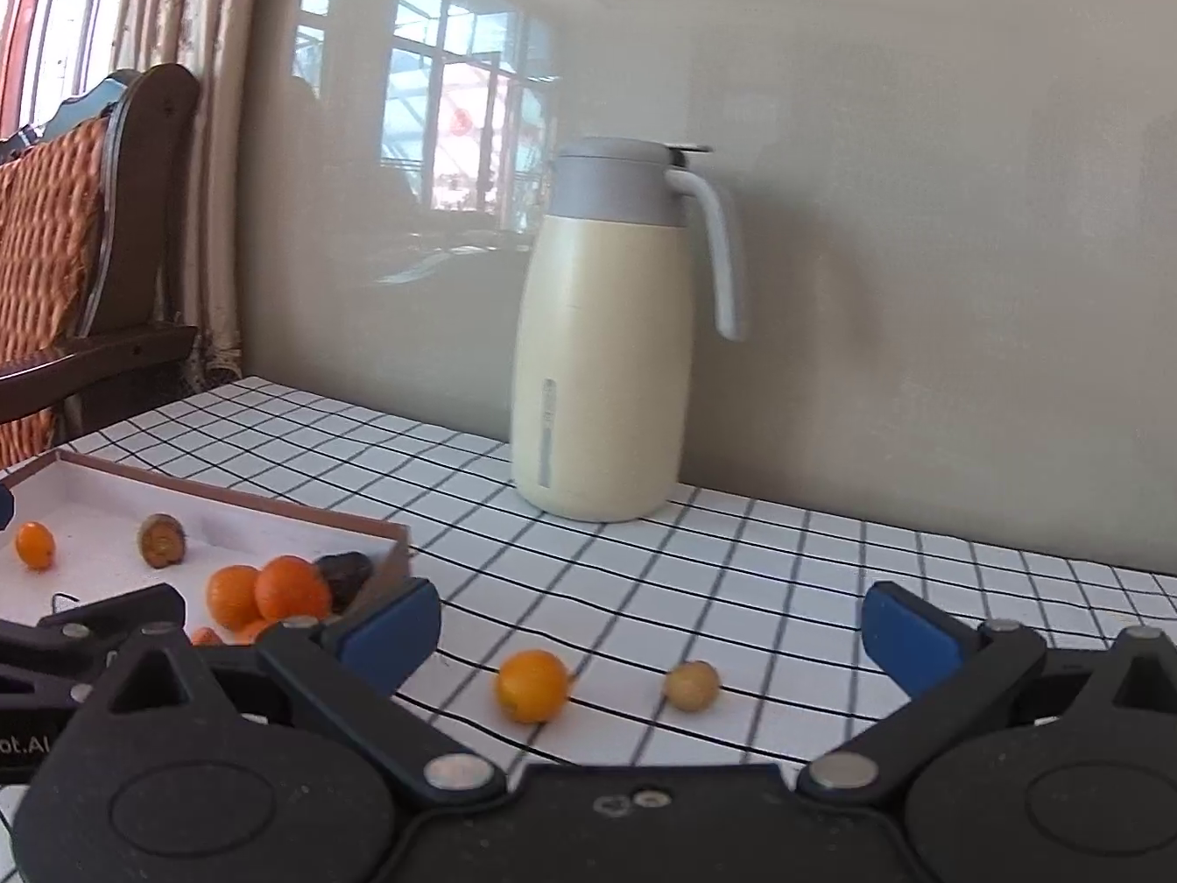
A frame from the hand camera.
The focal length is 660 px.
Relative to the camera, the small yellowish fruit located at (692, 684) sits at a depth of 29.9 cm.
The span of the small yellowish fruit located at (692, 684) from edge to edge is 2.9 cm.
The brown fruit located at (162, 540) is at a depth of 33.1 cm.
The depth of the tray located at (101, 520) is 35.8 cm.
